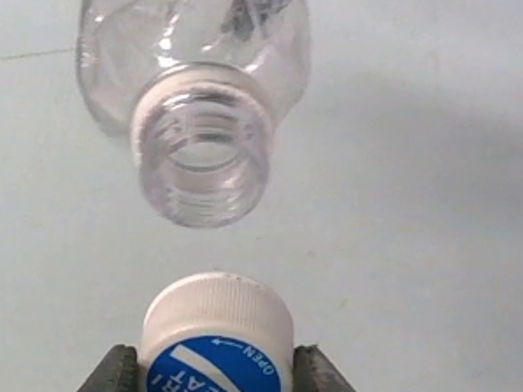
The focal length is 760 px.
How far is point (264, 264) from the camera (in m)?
0.461
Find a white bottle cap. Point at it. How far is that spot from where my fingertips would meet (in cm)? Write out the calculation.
Where the fingertips would meet: at (216, 361), depth ~ 14.9 cm
White bottle cap: at (216, 326), depth ~ 13.2 cm
Ahead = object depth - fingertip depth = 13.2 - 14.9 = -1.7 cm
Right of the fingertips ~ 0.0 cm
Down from the fingertips ~ -0.8 cm
Total distance = sqrt(ahead**2 + right**2 + down**2) = sqrt((-1.7)**2 + 0.0**2 + (-0.8)**2) = 1.9 cm
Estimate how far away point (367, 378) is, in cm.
47.2
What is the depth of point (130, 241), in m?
0.437
